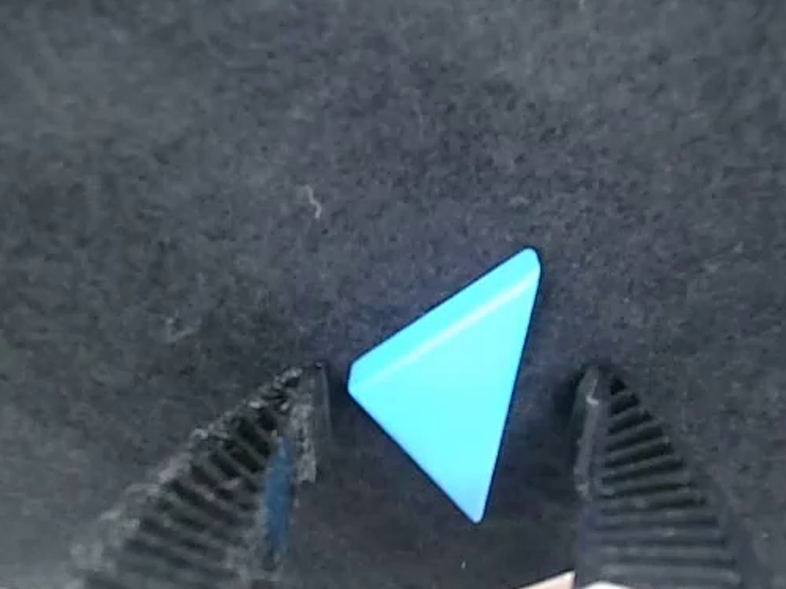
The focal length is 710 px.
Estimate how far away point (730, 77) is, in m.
0.104
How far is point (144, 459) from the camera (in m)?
0.137
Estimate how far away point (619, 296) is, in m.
0.120
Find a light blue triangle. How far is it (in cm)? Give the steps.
Pixel: (451, 375)
Edges: (366, 352), (513, 387)
Size in the image = sqrt((513 - 366)**2 + (387 - 352)**2) = 151 px
Real size ~ 2.6 cm
Depth = focal length * real size / size in the image = 710 * 2.6 / 151 = 12.2 cm
